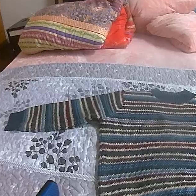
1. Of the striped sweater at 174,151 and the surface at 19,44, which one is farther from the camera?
the surface at 19,44
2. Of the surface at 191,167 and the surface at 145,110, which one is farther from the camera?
the surface at 145,110
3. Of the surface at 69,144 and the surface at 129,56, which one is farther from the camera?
the surface at 129,56
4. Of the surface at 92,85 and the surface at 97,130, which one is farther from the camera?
the surface at 92,85
